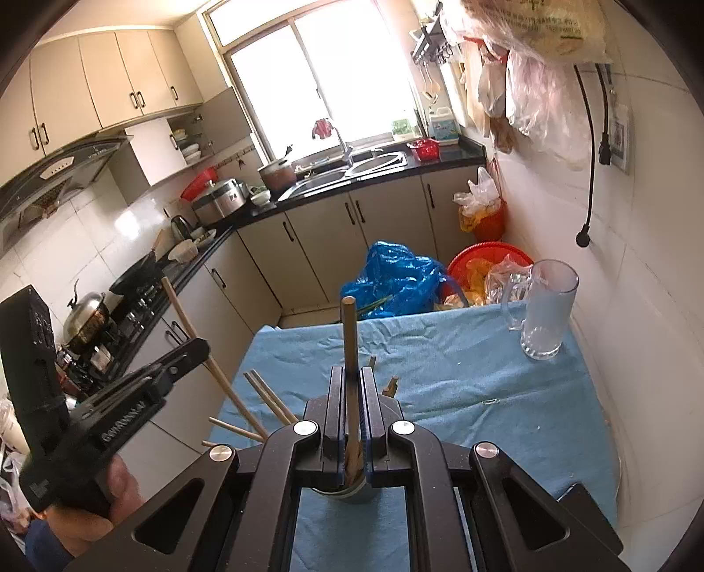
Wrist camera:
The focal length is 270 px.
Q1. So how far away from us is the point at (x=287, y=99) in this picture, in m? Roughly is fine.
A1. 1.47 m

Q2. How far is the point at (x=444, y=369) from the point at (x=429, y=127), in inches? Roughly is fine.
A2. 59 in

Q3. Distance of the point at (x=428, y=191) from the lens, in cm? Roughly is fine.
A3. 121 cm

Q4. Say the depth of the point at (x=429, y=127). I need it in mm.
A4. 1320 mm

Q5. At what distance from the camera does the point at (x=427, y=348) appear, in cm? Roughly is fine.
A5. 48 cm

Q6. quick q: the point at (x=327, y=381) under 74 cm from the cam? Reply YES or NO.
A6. YES

